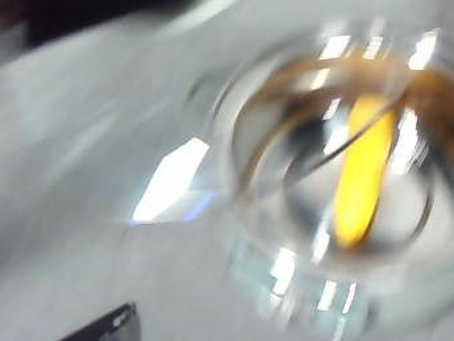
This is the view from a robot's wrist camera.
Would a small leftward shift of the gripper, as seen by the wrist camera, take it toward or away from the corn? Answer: away from
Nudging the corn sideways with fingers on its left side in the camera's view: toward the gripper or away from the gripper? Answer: away from the gripper
